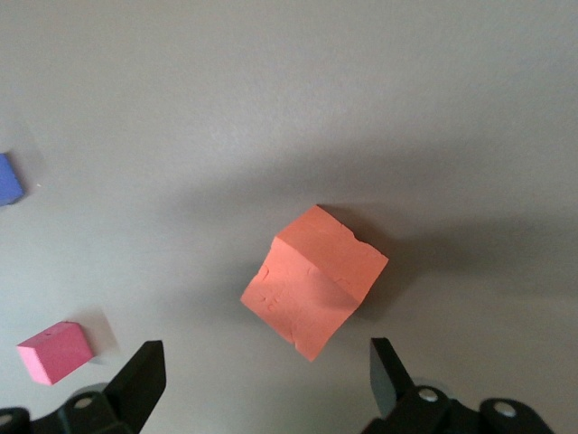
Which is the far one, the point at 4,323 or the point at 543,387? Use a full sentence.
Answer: Between the point at 543,387 and the point at 4,323, the one that lies farther from the camera is the point at 4,323.
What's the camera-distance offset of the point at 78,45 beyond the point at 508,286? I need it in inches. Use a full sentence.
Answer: The depth of the point at 78,45 exceeds that of the point at 508,286 by 3.4 inches.
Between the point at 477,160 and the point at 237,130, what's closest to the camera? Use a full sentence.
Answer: Weighing the point at 477,160 against the point at 237,130 for camera distance, the nearer is the point at 477,160.
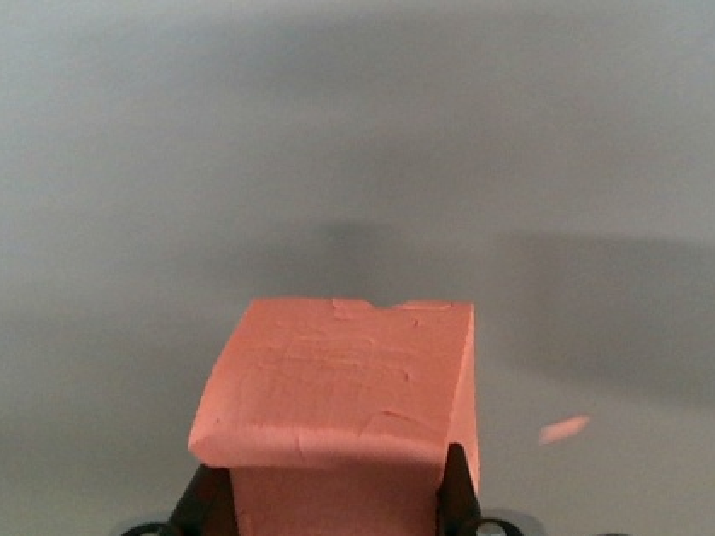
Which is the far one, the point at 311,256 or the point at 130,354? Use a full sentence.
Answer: Between the point at 130,354 and the point at 311,256, the one that lies farther from the camera is the point at 130,354.
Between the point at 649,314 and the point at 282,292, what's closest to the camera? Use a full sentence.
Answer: Weighing the point at 649,314 against the point at 282,292 for camera distance, the nearer is the point at 649,314.
